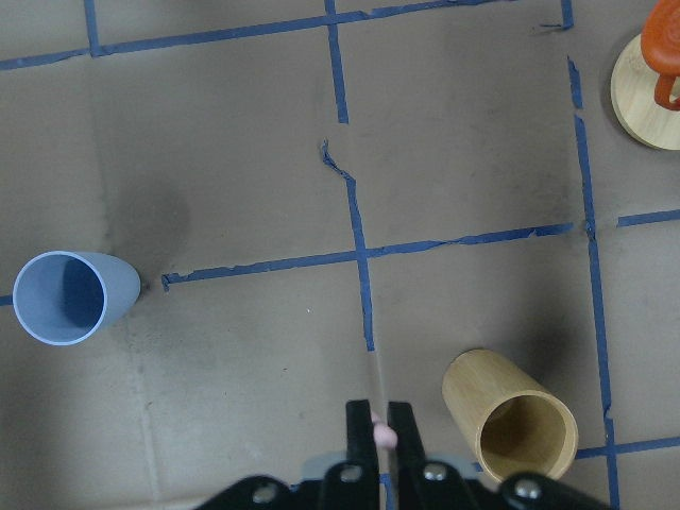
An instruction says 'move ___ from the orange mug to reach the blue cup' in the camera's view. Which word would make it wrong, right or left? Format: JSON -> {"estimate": "right"}
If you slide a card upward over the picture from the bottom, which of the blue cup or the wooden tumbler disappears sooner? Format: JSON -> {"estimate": "the wooden tumbler"}
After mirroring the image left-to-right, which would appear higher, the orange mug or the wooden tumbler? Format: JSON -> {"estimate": "the orange mug"}
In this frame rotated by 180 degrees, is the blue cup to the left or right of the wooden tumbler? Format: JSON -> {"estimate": "right"}
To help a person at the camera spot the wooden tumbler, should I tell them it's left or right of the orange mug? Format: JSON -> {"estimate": "left"}
